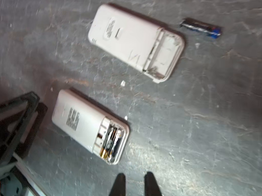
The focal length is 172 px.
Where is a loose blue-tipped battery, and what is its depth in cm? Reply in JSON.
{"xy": [200, 28], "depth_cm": 18.6}
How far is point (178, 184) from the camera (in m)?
0.19
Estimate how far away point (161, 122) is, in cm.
20.7
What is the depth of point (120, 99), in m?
0.23
